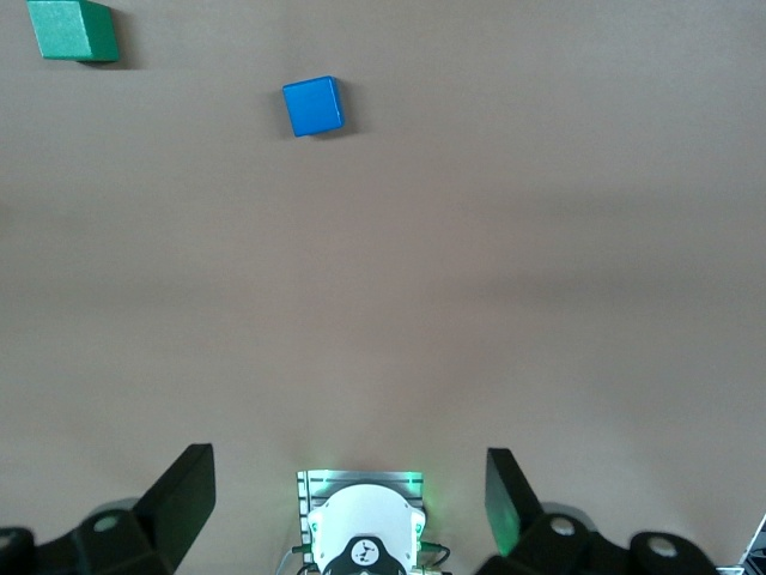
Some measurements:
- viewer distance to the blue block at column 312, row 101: 460 mm
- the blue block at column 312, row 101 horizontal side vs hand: Left
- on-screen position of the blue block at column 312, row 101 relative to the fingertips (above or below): Above
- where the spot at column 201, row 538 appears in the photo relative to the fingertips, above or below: Below
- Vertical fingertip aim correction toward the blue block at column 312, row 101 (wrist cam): Up
